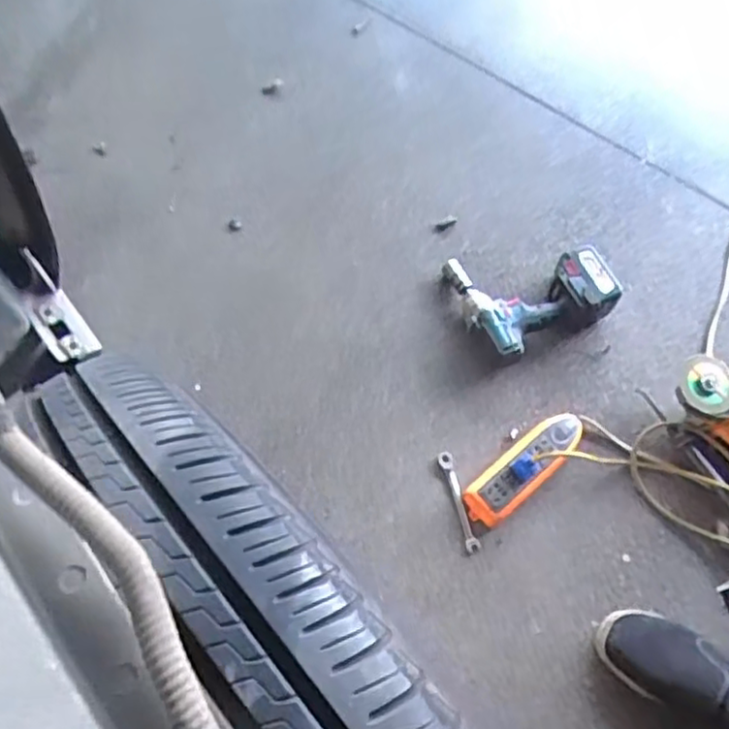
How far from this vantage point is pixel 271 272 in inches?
48.31

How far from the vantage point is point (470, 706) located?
0.97 meters

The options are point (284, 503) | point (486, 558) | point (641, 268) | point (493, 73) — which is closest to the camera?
point (284, 503)

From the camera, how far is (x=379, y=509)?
1.06m

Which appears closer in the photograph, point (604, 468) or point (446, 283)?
point (604, 468)

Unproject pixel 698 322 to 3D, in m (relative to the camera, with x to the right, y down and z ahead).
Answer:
(0.588, -0.074, 1.217)

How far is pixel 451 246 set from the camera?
1235mm

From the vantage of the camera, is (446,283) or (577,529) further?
(446,283)

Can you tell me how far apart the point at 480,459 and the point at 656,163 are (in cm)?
73.6

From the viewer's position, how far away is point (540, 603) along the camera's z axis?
1.02m

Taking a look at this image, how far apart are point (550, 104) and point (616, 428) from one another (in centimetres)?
69.4

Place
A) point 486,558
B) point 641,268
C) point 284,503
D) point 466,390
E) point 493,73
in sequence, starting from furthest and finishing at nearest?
point 493,73, point 641,268, point 466,390, point 486,558, point 284,503

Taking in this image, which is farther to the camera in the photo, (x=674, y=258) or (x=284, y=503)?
(x=674, y=258)

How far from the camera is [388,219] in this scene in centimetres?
124.2

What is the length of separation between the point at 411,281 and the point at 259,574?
35.03 inches

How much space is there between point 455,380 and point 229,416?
0.37 metres

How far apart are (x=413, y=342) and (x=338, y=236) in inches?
9.64

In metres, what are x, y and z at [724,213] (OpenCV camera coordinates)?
(0.687, -0.288, 1.320)

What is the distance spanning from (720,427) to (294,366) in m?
0.69

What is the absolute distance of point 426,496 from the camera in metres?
1.07

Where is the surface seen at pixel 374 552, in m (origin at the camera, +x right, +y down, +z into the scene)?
(0.015, 0.283, 1.045)

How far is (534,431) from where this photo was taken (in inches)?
42.78

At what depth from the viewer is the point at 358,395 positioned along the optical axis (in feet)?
3.68
